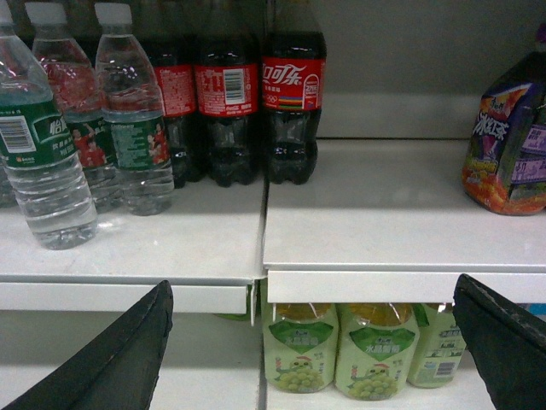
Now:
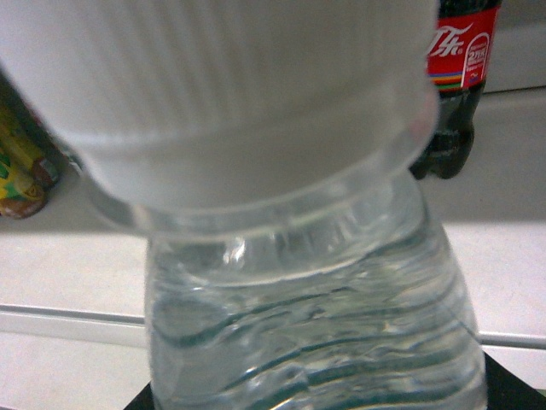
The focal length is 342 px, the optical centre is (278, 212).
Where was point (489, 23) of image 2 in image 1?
[317, 69]
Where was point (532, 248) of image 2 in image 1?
[347, 224]
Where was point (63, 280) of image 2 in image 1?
out of view
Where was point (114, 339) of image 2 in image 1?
out of view
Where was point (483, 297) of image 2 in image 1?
[309, 249]
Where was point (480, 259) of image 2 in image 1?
[312, 228]
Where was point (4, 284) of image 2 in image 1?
out of view
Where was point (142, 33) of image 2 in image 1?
out of view
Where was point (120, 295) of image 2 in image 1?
out of view
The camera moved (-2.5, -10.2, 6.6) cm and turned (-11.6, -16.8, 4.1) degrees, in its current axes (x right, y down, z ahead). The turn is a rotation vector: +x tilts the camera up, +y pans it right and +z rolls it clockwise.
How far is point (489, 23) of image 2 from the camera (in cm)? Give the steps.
In image 1: (317, 69)
Lens distortion: small
Without the rotation = (317, 69) rotated by (11.6, 16.8, -4.1) degrees = (422, -46)
Parallax in y = -46 - 23 = -69 px
Pixels from centre = -46 - 212 = -258 px
Depth = (focal length · move down - pixels from centre · move ahead) / parallax = (342 · (-10.2) - (-258) · 6.6) / (-69) = (-3488.4 - (-1702.8)) / (-69) = -1785.6 / (-69) = 25.9 cm
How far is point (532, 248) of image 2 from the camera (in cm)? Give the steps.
In image 1: (347, 224)
Lens distortion: small
Without the rotation = (347, 224) rotated by (11.6, 16.8, -4.1) degrees = (462, 142)
Parallax in y = 142 - 248 = -106 px
Pixels from centre = 142 - 212 = -70 px
Depth = (focal length · move down - pixels from centre · move ahead) / parallax = (342 · (-10.2) - (-70) · 6.6) / (-106) = (-3488.4 - (-462)) / (-106) = -3026.4 / (-106) = 28.6 cm
